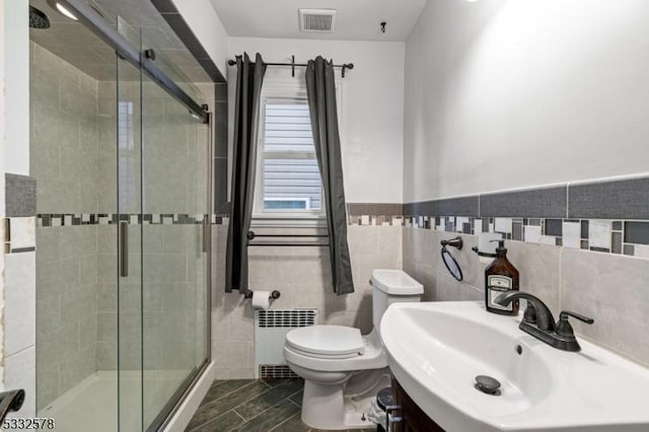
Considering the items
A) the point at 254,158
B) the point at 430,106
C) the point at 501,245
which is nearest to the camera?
the point at 501,245

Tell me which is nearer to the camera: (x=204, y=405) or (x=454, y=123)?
(x=454, y=123)

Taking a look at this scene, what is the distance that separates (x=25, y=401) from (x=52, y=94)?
1.70 metres

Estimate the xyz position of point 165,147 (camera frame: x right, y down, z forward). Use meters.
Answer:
(-0.92, -0.40, 1.73)

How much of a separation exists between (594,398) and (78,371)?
2.46 m

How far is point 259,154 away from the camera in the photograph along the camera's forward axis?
7.31 ft

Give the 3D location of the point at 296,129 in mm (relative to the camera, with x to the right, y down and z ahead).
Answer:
(-208, -648, 2234)

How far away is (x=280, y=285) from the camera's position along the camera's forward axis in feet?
7.12

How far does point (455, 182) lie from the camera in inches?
56.3

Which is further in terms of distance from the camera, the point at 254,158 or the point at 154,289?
the point at 254,158

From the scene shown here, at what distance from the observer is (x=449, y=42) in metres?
1.50

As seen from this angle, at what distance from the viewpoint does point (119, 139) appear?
1489 mm

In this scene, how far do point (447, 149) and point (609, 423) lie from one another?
4.14 ft

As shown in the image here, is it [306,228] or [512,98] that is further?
[306,228]

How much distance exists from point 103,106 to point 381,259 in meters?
2.04

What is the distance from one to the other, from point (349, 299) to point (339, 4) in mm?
1942

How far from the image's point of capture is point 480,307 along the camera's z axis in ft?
3.37

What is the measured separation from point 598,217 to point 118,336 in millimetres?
1940

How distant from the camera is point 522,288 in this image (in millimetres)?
971

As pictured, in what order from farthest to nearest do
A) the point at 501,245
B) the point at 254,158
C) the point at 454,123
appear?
the point at 254,158 → the point at 454,123 → the point at 501,245

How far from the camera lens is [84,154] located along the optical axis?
6.17ft

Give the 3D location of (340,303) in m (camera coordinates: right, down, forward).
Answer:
(0.11, 0.64, 2.19)

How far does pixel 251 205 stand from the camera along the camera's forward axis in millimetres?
2053
